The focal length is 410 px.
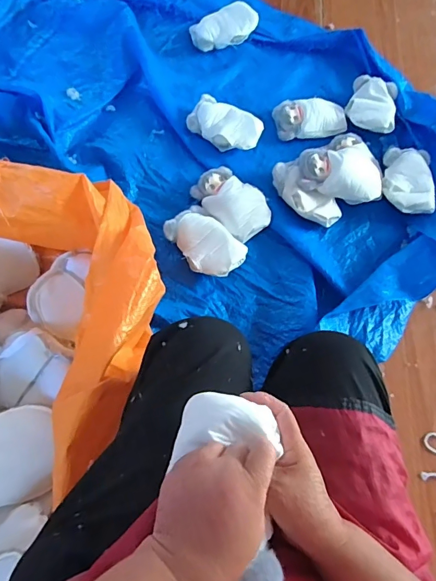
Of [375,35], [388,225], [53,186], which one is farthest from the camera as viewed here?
[375,35]

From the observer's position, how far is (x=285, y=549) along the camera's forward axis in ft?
1.243

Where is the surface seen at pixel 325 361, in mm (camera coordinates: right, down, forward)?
(131, 87, 494)

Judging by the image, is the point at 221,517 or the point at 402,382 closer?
the point at 221,517

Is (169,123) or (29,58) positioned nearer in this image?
(169,123)

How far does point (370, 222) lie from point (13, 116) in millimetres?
907

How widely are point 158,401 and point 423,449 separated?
59.7 cm

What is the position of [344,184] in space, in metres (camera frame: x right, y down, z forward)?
(0.281, -0.235, 0.902)

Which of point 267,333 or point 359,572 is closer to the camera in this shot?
point 359,572

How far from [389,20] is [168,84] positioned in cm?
71.1

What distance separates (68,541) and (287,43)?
123.4cm

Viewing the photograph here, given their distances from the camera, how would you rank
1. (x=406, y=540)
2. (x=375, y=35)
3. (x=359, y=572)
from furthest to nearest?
(x=375, y=35)
(x=406, y=540)
(x=359, y=572)

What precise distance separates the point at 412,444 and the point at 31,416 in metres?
0.688

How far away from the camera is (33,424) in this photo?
60.9cm

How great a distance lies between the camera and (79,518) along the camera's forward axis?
15.70 inches

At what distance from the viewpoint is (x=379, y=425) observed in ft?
1.477

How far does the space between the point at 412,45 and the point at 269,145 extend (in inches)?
22.07

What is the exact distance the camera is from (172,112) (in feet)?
3.323

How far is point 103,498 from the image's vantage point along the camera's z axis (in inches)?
16.09

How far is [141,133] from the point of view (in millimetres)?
1024

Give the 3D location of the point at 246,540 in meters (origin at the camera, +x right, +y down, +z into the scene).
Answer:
(0.021, 0.184, 0.300)

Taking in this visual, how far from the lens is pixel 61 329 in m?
0.752

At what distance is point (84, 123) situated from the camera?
1029 millimetres
